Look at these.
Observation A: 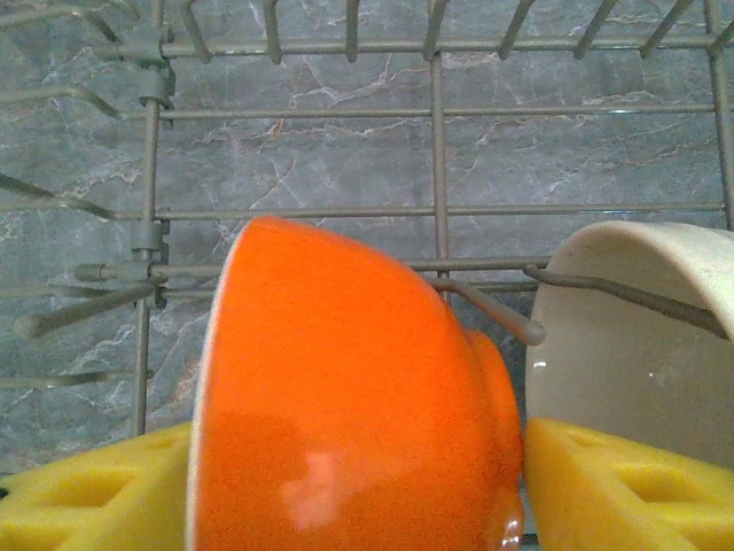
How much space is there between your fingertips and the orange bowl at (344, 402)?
approx. 2.9 centimeters
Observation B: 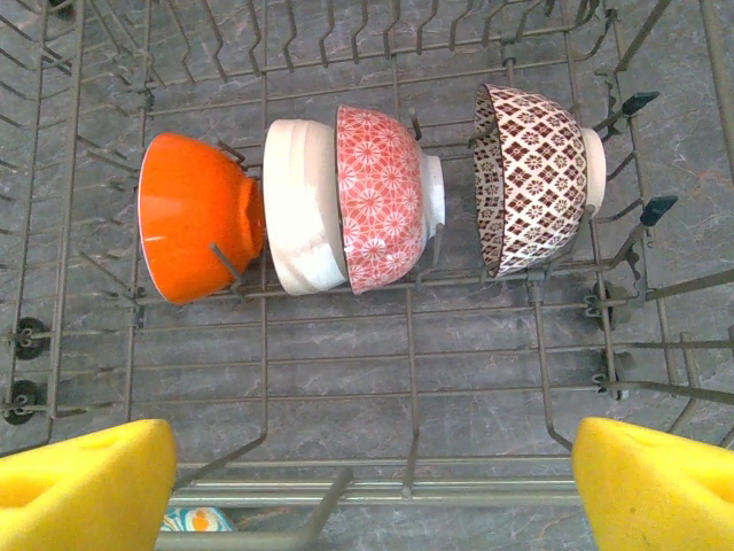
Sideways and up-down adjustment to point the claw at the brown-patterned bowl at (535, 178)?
8.1 centimeters right, 1.7 centimeters up
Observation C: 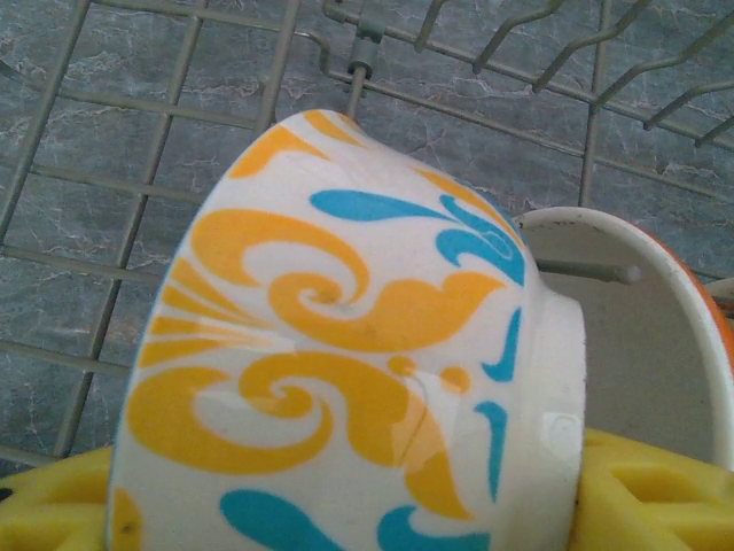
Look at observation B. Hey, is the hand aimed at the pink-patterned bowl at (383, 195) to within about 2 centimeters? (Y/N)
Y
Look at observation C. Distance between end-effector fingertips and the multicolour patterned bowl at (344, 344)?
approx. 4.4 centimeters
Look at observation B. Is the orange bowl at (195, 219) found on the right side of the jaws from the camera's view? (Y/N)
N
